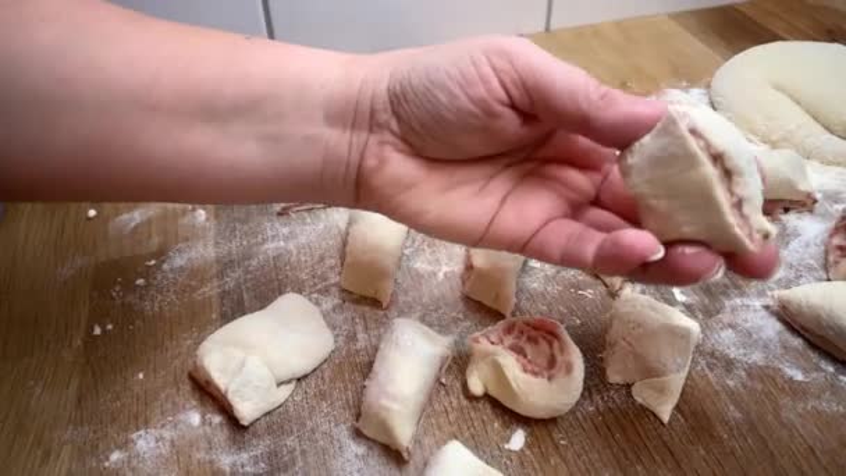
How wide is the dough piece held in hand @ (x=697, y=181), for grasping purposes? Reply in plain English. From the image, the width of the dough piece held in hand @ (x=697, y=181) is estimated at 1.9in.
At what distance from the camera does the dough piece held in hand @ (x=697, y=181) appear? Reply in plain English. Along the camera's viewing axis, the dough piece held in hand @ (x=697, y=181) is 16.0in out.
